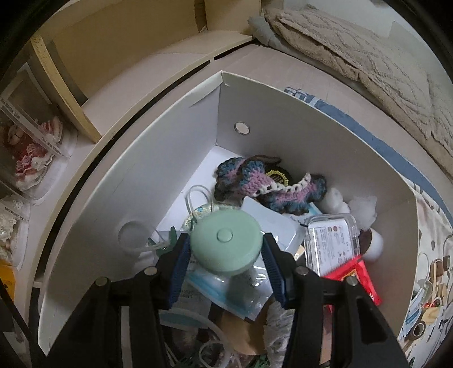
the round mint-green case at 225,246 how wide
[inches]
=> That'd be about 1.8 inches.
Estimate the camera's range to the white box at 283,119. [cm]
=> Depth: 16.1 centimeters.
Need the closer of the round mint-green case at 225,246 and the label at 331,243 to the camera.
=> The closer one is the round mint-green case.
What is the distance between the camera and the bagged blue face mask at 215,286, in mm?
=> 129 millimeters from the camera.
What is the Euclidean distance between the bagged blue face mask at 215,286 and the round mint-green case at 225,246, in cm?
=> I get 5.2 centimeters.
